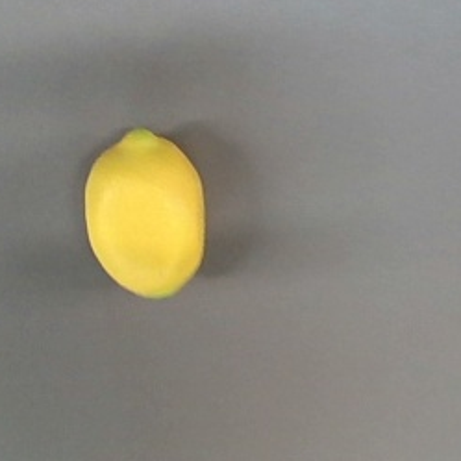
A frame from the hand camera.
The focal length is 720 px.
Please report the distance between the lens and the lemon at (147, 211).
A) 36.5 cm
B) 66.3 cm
A
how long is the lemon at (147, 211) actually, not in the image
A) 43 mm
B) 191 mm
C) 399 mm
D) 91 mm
D
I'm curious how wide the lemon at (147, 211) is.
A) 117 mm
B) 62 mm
B
